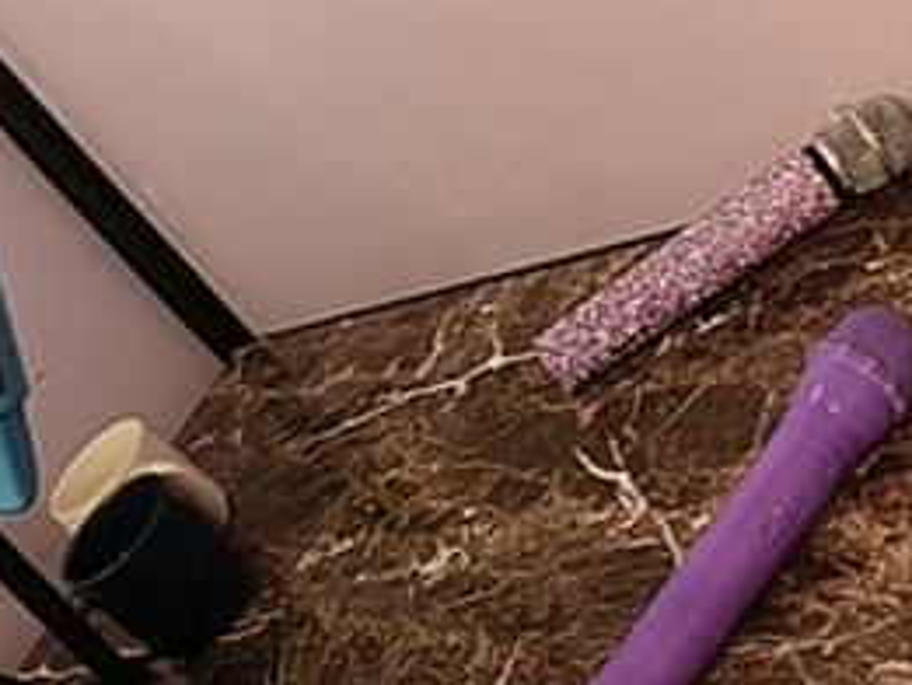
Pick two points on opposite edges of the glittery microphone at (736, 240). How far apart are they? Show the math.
Real size ≈ 23.9 cm
Edge pixels: (555, 379), (905, 112)
Size in pixels = sqrt((905 - 555)^2 + (379 - 112)^2) = 440 px
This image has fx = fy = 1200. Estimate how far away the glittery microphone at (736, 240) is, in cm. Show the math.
Distance from the camera = focal length * real size / size in pixels = 1200 * 23.9 / 440 = 65.2 cm
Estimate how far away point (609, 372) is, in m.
0.654
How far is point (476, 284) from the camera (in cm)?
88.3
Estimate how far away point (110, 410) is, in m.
1.013
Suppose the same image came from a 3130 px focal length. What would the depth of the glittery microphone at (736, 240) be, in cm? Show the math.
Distance from the camera = focal length * real size / size in pixels = 3130 * 23.9 / 440 = 170.0 cm
